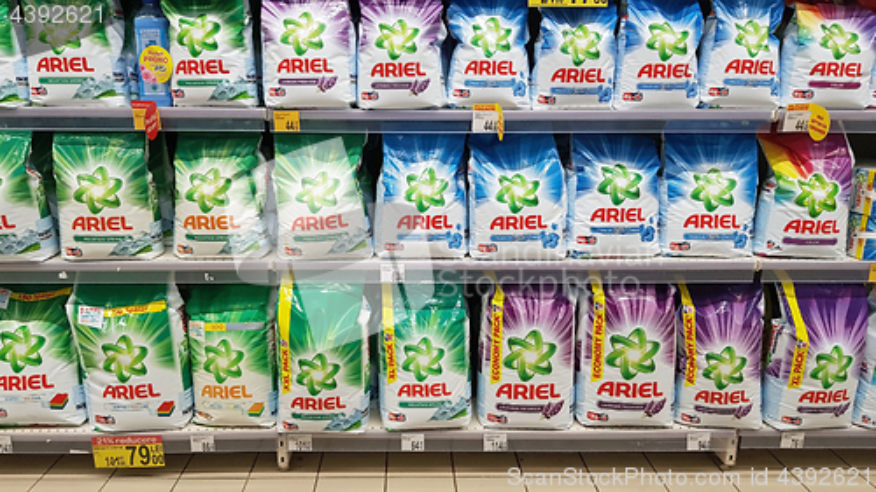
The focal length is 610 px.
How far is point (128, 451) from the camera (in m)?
2.26
